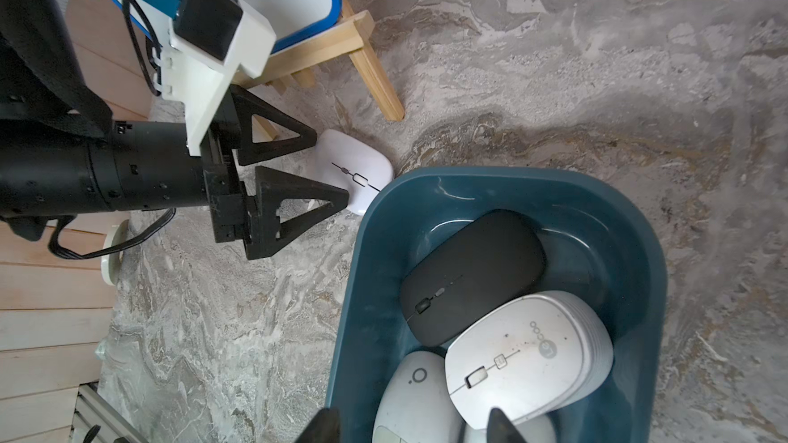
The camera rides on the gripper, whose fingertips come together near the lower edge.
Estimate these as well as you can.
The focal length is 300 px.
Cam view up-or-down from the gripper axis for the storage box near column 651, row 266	Up
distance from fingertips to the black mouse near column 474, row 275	12.7 cm
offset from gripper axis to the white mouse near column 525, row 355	6.4 cm to the right, 3.9 cm down
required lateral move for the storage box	Right
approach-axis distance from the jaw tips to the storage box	5.2 cm
